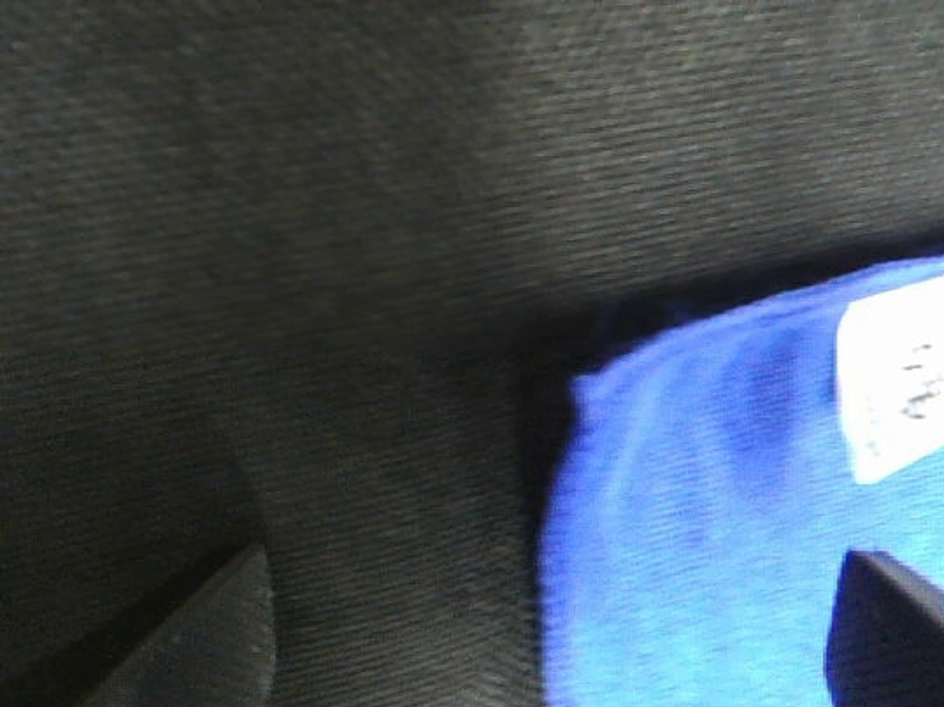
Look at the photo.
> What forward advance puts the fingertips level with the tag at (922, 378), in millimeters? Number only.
37
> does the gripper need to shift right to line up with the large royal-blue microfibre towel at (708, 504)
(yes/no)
Yes
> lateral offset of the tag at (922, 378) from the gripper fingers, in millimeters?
63 to the right
